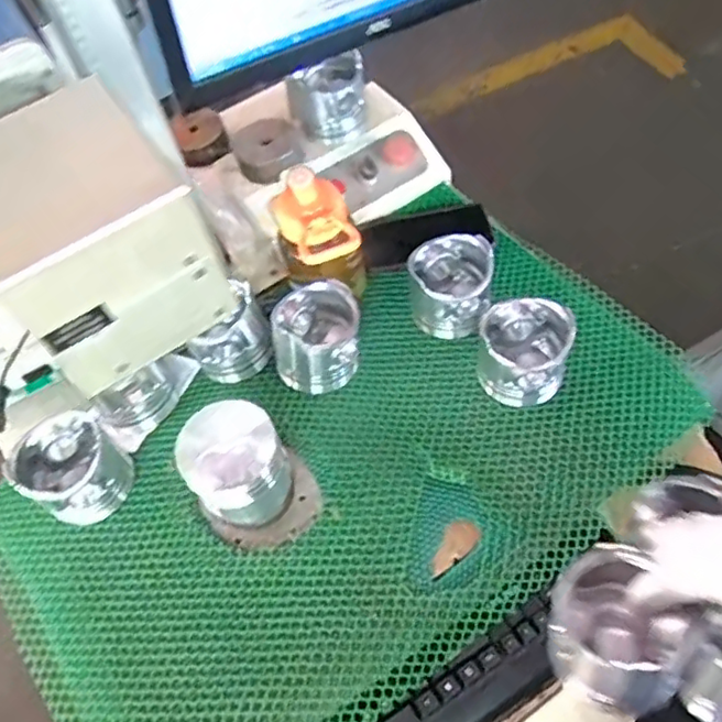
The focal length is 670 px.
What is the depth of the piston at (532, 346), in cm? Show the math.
Opposite edges: (526, 297), (526, 407)
Actual size ≈ 11.6 cm
Size in pixels = 407 - 297 = 110 px
Depth = focal length · actual size / size in pixels = 670 · 11.6 / 110 = 70.7 cm
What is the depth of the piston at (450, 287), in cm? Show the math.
Opposite edges: (450, 234), (450, 339)
Actual size ≈ 11.9 cm
Size in pixels = 339 - 234 = 105 px
Depth = focal length · actual size / size in pixels = 670 · 11.9 / 105 = 75.9 cm
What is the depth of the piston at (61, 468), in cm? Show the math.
Opposite edges: (32, 428), (109, 516)
Actual size ≈ 11.8 cm
Size in pixels = √((109 - 32)² + (516 - 428)²) = 117 px
Depth = focal length · actual size / size in pixels = 670 · 11.8 / 117 = 67.6 cm
